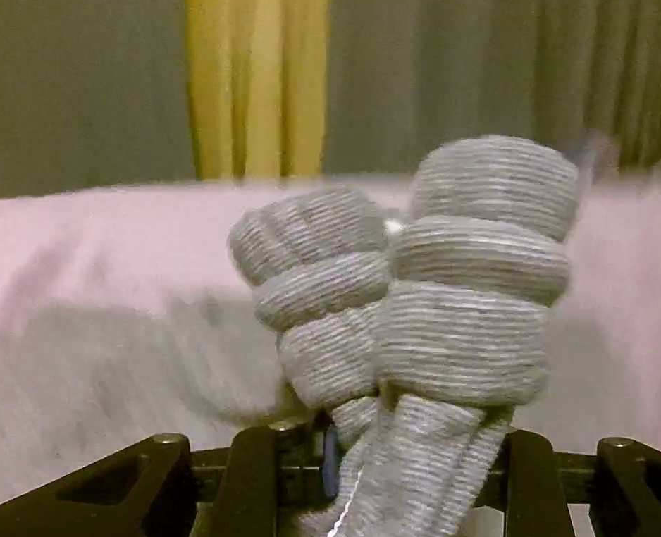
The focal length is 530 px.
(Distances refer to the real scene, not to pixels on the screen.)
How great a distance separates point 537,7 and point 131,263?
1.108 meters

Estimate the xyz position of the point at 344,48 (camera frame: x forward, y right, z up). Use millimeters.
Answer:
(1093, 22, 482)

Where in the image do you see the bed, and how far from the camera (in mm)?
(1, 263), 432 mm

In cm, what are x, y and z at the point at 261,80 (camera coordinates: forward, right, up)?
(109.5, -15.6, 40.5)

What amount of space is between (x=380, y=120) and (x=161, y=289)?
0.907 m

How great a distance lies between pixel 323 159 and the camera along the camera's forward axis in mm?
1227

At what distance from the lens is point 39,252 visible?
0.444 m

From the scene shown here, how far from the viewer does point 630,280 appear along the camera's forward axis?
0.412 meters

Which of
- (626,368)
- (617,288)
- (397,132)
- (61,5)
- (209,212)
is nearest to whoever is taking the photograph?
(626,368)

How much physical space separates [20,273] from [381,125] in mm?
940

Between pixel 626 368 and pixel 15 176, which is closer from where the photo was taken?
pixel 626 368

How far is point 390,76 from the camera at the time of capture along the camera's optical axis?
1136mm

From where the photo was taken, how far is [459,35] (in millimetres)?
1103

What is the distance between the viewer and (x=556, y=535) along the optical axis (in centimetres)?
6.2

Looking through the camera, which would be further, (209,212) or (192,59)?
(192,59)

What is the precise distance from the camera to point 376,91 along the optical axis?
1.153 meters

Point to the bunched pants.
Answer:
[430, 299]

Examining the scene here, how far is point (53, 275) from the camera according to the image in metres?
0.408

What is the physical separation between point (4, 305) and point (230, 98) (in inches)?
32.79
